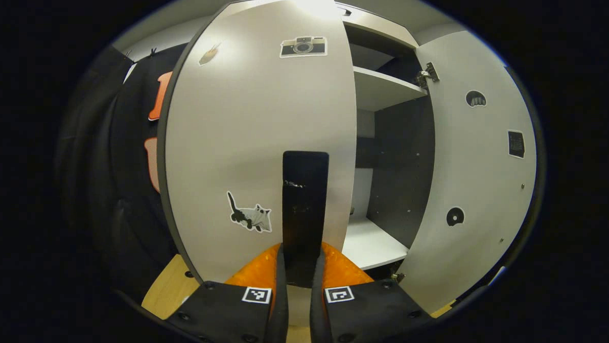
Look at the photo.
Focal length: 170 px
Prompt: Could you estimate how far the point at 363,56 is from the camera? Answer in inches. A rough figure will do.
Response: 15 in

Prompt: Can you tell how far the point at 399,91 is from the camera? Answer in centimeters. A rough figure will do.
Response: 30 cm

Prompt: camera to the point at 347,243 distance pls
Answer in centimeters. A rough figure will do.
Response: 40 cm

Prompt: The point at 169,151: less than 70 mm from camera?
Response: no

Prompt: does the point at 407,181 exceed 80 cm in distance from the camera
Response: no

